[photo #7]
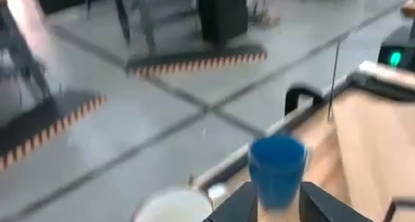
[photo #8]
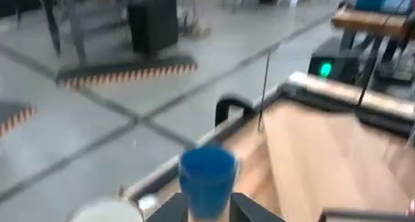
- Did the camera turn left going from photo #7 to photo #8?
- No.
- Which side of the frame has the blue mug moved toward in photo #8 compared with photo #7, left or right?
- Left.
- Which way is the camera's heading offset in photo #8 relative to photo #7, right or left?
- Right.
